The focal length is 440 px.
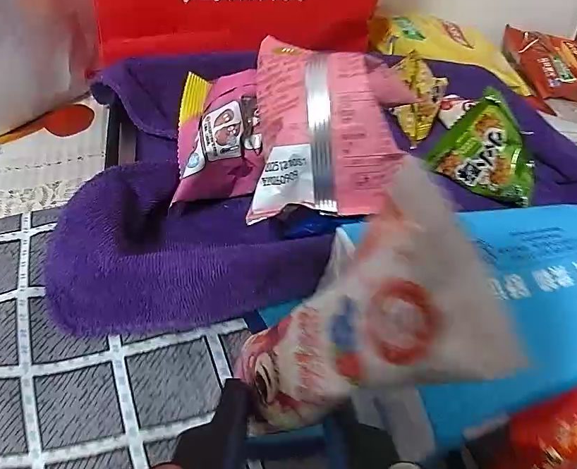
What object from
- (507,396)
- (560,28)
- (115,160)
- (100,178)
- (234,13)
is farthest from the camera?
(560,28)

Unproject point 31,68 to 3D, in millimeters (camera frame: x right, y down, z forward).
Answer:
(-186, -127, 262)

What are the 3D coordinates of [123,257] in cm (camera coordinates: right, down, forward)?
(-6.3, 0.8, 15.7)

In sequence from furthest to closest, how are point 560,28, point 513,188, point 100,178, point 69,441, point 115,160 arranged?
point 560,28 → point 513,188 → point 115,160 → point 100,178 → point 69,441

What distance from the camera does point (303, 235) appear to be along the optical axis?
177 mm

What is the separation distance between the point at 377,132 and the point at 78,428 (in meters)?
0.164

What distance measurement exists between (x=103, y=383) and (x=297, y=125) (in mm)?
129

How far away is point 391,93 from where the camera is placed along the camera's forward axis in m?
0.180

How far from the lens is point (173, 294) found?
0.162m

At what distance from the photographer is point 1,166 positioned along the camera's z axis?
247 millimetres

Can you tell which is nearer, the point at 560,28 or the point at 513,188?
the point at 513,188

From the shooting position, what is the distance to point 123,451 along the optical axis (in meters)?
0.139

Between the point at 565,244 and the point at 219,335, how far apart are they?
0.157m

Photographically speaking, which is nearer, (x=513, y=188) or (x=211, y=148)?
(x=211, y=148)

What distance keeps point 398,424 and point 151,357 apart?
10.4 cm

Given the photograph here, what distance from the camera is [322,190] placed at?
0.174 m

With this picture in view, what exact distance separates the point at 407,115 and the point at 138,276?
0.224m

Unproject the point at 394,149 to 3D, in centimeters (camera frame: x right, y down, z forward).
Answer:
(4.2, -3.4, 16.7)

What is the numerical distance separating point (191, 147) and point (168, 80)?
10.8 centimetres

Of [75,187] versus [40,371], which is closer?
[40,371]

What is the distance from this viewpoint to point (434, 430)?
0.107 m

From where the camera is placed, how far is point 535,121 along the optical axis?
0.320 metres

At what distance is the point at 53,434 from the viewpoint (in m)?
0.138
